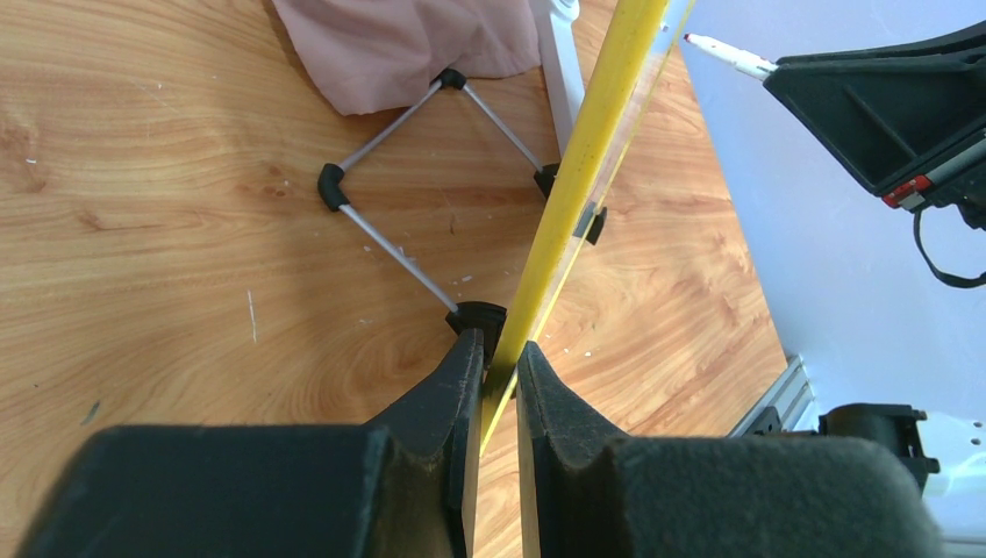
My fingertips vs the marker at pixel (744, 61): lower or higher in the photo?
lower
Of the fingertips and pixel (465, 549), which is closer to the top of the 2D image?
the fingertips
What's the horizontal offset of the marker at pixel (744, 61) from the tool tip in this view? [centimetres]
12.5 cm right
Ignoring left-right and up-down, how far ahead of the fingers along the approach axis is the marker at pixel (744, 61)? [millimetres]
179 mm
